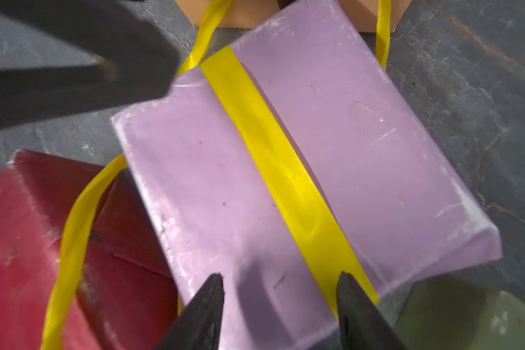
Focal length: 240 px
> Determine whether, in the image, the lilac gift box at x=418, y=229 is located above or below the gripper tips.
In the image, the lilac gift box at x=418, y=229 is above the gripper tips.
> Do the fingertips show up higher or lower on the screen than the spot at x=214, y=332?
In the shot, the fingertips appear higher than the spot at x=214, y=332.
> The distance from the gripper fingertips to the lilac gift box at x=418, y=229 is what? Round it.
6 centimeters away.
